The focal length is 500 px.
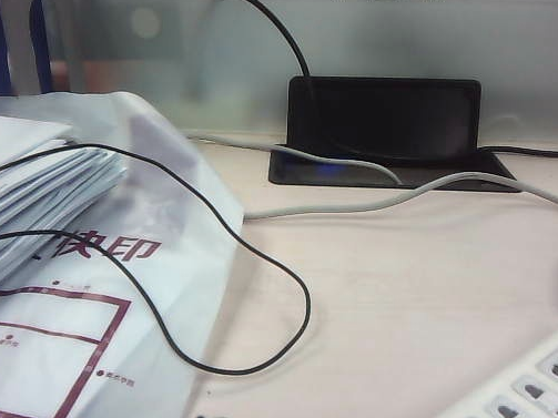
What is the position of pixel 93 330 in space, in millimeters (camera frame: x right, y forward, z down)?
(-109, 292, 72)

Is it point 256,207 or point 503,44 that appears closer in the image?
point 256,207

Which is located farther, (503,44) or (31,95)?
(503,44)

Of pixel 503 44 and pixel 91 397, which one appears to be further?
pixel 503 44

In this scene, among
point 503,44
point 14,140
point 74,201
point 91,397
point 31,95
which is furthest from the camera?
point 503,44

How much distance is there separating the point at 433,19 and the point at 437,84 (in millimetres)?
73

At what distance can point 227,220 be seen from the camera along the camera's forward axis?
386 mm

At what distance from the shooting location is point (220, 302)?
0.332m

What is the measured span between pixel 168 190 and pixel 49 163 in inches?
3.68

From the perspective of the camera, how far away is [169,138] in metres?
0.446

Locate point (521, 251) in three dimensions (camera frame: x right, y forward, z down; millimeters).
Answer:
(204, 433, 36)

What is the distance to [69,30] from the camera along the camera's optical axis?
592 millimetres

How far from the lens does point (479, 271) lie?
405 mm

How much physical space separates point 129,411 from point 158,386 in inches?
0.84

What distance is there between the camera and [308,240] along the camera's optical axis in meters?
0.439

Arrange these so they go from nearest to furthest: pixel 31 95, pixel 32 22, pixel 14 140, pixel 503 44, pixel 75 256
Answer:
pixel 75 256, pixel 14 140, pixel 31 95, pixel 32 22, pixel 503 44

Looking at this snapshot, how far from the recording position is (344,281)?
1.274 ft

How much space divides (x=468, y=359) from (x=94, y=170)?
0.299 m

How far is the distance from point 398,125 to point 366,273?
0.892 ft

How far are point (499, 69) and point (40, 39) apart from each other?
20.69 inches

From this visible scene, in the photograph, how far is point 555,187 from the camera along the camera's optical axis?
21.32 inches

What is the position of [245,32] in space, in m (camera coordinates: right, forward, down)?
(-0.040, 0.606, -0.209)

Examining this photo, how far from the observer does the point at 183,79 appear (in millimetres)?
639
